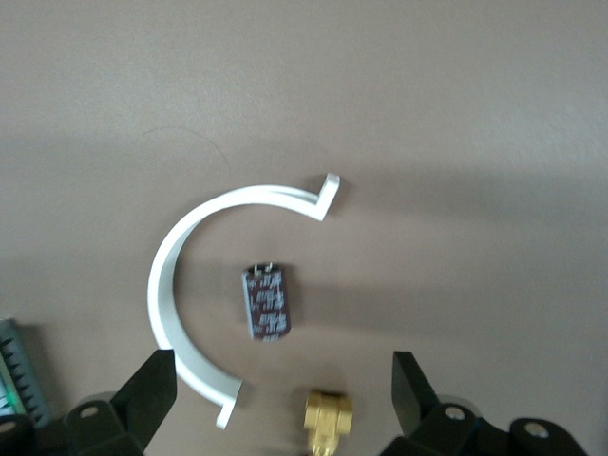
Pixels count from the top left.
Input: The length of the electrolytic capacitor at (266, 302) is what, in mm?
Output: 52 millimetres.
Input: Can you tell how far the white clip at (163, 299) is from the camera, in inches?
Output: Depth: 10.3 inches.
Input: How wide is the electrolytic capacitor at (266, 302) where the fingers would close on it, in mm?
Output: Something like 28 millimetres.
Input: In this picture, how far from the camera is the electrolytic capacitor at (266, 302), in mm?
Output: The depth is 243 millimetres.
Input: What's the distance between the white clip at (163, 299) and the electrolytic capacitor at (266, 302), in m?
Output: Approximately 0.077 metres.
